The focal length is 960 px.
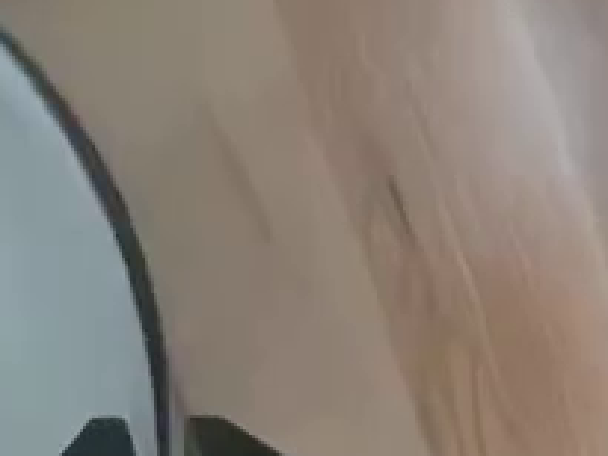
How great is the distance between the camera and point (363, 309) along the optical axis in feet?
0.670

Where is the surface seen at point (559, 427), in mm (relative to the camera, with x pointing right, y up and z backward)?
(48, -40, -205)

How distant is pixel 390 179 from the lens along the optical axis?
20.5 cm

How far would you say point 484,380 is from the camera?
0.205 meters

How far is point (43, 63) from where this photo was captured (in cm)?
20.3

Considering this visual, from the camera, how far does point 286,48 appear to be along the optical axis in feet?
0.672

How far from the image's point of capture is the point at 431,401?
0.204 meters

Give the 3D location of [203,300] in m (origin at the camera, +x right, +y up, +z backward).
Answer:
(-0.022, -0.015, -0.203)

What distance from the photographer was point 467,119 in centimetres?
20.6

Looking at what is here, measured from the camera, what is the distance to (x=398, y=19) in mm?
206

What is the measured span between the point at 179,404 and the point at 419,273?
0.183 ft

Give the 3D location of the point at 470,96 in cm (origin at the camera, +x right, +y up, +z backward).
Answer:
(3.1, 2.6, -20.6)

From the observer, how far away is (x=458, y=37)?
0.206m

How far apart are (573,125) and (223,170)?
6.8 cm

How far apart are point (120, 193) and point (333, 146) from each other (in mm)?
45

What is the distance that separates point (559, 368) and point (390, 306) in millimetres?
34
